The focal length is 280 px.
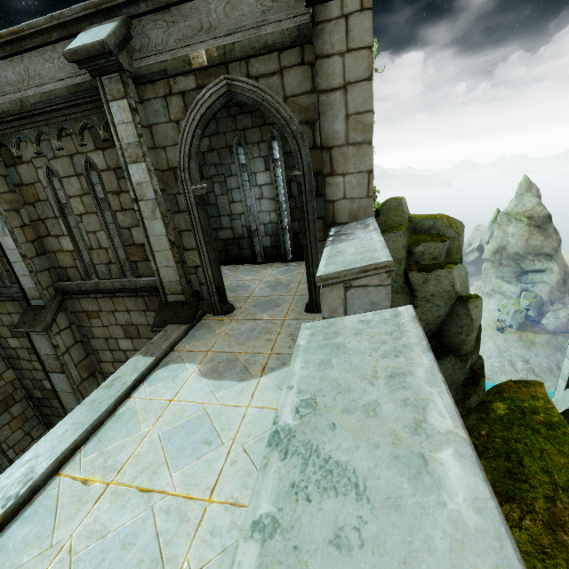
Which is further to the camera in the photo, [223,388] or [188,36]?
[188,36]

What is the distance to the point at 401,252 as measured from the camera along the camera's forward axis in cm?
691

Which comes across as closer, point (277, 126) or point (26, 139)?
point (26, 139)

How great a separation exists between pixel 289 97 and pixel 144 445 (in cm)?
490

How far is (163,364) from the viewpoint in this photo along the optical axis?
14.8 feet

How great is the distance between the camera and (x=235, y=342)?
4.82 meters

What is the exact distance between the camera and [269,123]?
7309 millimetres

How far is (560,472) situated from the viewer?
3502 millimetres

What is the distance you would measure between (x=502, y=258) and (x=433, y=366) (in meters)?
79.1

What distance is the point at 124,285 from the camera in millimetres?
6238

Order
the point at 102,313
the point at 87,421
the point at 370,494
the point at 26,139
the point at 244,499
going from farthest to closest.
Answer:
the point at 102,313 > the point at 26,139 > the point at 87,421 > the point at 244,499 > the point at 370,494

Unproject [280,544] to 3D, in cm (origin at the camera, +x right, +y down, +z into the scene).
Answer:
(-1, 68, 74)

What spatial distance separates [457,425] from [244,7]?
5428 mm

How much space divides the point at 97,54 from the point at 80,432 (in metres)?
5.01

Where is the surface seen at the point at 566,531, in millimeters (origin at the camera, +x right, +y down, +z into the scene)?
(3042, 2659, 3066)

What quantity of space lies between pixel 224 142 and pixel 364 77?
5061 millimetres

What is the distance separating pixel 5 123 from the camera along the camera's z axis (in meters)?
5.34

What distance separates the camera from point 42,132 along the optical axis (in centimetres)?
540

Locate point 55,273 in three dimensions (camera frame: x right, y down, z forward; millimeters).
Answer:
(-5438, -264, 6758)

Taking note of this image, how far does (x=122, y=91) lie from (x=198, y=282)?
11.0 feet

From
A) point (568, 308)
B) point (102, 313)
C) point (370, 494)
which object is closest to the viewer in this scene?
point (370, 494)

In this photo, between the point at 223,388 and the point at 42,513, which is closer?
the point at 42,513

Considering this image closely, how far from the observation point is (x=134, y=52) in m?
4.49
